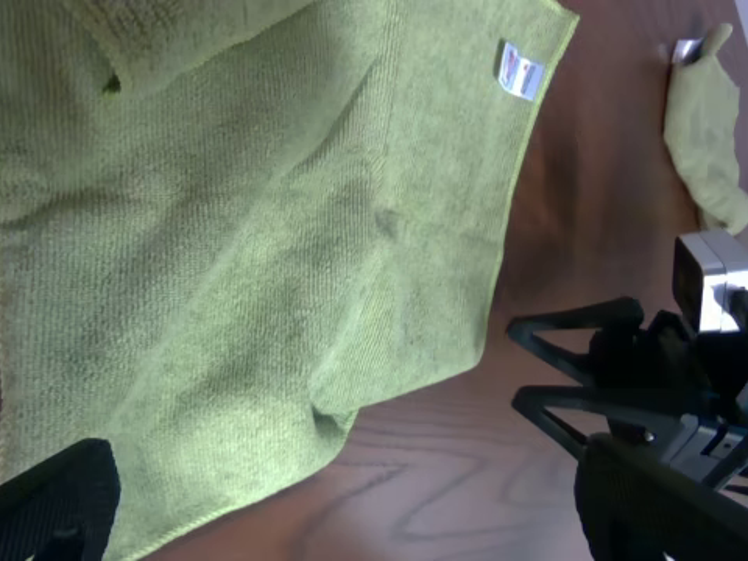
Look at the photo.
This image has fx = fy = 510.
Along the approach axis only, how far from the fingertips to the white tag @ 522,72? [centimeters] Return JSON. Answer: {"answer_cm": 27.2}
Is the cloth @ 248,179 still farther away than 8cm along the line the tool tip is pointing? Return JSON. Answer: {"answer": true}
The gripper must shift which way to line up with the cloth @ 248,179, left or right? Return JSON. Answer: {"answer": "left"}
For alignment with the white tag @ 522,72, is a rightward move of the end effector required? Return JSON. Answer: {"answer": true}
